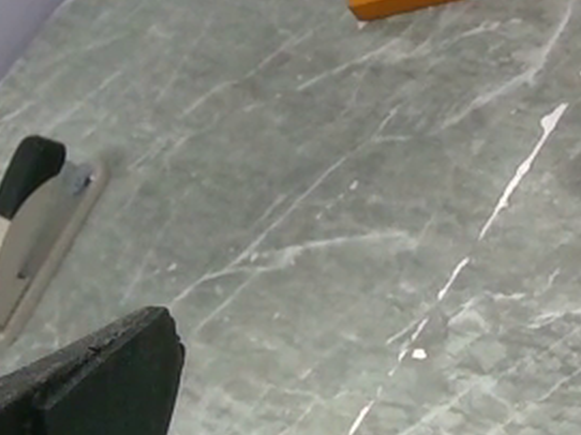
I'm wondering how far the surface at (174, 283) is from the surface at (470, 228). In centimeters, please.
approx. 21.7 cm

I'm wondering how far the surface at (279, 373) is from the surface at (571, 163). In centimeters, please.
approx. 21.8 cm

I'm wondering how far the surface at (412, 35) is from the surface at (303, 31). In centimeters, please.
approx. 9.4 cm

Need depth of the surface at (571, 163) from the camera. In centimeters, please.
approx. 47.8 cm

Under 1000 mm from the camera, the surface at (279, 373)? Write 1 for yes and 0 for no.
1

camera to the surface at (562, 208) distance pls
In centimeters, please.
approx. 46.9 cm

